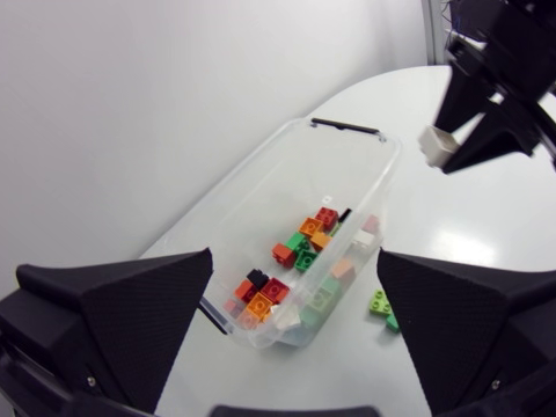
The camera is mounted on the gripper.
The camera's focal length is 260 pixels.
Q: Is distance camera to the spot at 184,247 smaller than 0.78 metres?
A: yep
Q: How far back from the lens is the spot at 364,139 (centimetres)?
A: approx. 32.1 centimetres
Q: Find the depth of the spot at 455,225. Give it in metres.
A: approx. 0.366 metres
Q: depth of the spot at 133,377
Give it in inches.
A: approx. 2.1 inches
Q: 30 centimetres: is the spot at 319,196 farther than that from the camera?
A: yep
